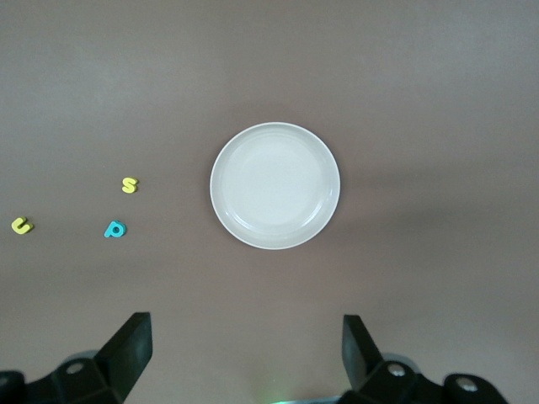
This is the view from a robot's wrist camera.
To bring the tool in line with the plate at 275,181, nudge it right.
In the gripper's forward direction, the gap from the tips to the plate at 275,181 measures 35.8 cm.
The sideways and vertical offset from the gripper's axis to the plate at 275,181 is 2.1 cm right and 5.3 cm up.
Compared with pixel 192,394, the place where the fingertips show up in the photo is higher.
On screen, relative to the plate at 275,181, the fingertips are lower.
